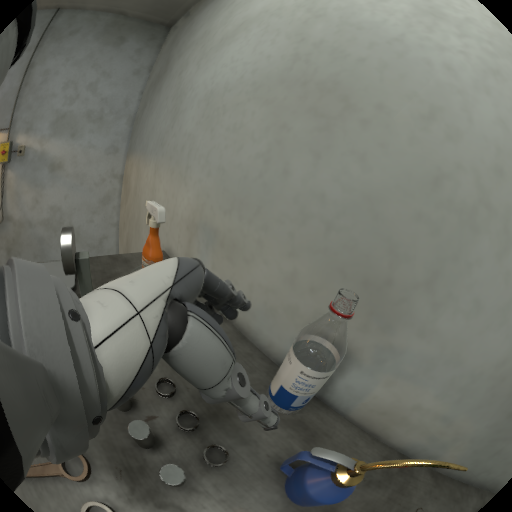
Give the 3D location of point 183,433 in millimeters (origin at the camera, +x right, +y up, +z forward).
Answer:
(-108, -263, 208)

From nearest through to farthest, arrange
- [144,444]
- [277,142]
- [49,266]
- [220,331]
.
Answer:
[220,331] < [144,444] < [277,142] < [49,266]

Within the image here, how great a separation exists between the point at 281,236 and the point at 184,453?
1.292 feet

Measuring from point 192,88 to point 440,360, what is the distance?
1025mm

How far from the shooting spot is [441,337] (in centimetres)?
18.2

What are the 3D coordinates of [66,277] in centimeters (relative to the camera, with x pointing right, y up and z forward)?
(-52.2, -5.9, 38.8)

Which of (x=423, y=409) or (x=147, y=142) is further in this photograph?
(x=147, y=142)

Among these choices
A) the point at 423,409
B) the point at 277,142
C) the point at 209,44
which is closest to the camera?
the point at 423,409

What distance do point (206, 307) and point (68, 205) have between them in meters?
1.98

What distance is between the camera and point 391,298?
0.24 metres

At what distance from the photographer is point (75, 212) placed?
1308 mm

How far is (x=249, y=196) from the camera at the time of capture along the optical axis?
1.360ft

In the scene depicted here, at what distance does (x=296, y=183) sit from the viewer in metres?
0.33

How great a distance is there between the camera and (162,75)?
2.849ft

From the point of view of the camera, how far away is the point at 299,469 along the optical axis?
16.0cm

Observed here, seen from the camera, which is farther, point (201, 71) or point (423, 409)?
point (201, 71)

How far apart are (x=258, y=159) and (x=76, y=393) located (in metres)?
0.43

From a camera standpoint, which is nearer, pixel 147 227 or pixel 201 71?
pixel 201 71

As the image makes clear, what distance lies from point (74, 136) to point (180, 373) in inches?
80.61

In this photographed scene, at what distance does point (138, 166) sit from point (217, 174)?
0.97 metres

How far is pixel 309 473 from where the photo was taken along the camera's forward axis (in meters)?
0.14

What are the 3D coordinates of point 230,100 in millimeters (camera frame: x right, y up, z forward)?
(-68, 415, 432)

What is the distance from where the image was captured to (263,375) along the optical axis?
0.36m
